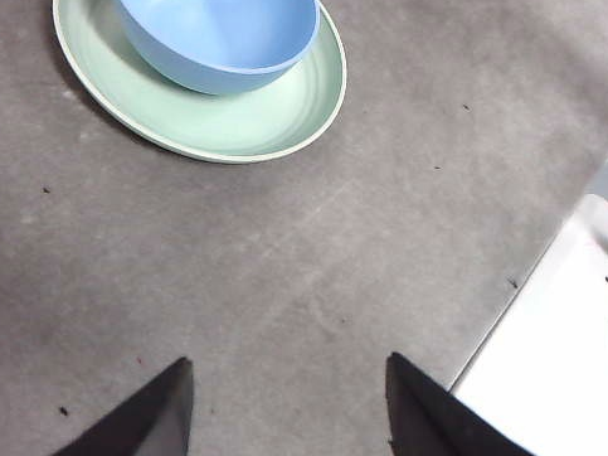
Q: The bowl at (x=213, y=1), left of the hand or right of it?
A: Left.
Q: Would moving the gripper 300mm in its pointing direction leave it still before the bowl at (x=213, y=1)? Write 1 for yes and 0 for no.
A: 1
